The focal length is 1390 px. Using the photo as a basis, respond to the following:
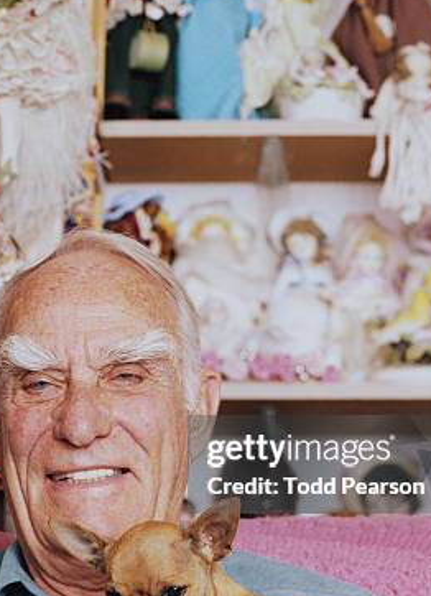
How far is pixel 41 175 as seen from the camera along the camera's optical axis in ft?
6.01

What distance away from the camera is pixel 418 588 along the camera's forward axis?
1078mm

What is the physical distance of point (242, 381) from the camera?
7.22ft

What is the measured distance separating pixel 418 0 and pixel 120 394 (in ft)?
5.15

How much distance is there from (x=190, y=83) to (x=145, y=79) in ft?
0.24

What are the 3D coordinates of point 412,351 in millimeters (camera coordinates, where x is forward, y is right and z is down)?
(2199, 312, 85)

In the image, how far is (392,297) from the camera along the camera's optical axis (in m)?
2.34

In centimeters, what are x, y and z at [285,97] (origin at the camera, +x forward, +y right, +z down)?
(231, 12, -33)

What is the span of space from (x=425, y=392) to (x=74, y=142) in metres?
0.67

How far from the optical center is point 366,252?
7.71 feet

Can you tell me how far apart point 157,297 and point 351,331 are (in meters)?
1.31

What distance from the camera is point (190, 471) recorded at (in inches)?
39.7

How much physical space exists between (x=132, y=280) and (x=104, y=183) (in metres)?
1.48

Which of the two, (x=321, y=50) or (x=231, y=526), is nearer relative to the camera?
(x=231, y=526)

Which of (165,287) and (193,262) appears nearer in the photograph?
(165,287)

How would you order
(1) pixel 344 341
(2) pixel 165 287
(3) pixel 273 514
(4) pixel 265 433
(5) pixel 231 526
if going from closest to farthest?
(5) pixel 231 526 < (2) pixel 165 287 < (3) pixel 273 514 < (4) pixel 265 433 < (1) pixel 344 341

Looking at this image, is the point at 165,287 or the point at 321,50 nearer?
the point at 165,287

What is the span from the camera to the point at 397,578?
109cm

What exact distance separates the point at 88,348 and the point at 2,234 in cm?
85

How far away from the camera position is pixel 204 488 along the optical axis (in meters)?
1.09

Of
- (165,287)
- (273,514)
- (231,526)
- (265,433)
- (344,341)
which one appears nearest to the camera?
(231,526)

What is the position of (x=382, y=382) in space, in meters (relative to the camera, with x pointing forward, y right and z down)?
(2.16, 0.26, 0.13)

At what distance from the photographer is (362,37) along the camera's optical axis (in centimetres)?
235
